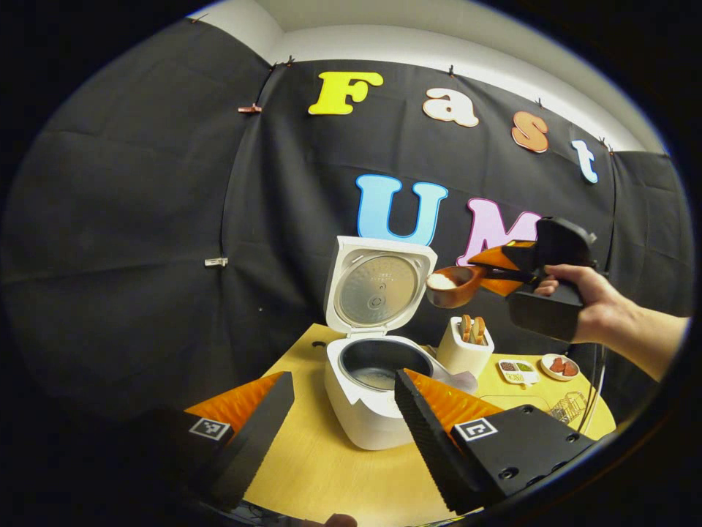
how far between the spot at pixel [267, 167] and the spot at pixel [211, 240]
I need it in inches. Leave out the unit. 15.3
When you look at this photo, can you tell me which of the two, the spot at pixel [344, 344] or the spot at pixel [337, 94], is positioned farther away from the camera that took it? spot at pixel [337, 94]
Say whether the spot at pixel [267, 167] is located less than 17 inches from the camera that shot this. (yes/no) No
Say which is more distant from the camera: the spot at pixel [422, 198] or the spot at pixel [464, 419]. spot at pixel [422, 198]
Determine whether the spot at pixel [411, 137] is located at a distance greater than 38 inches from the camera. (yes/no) No
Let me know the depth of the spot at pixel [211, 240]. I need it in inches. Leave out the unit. 30.2
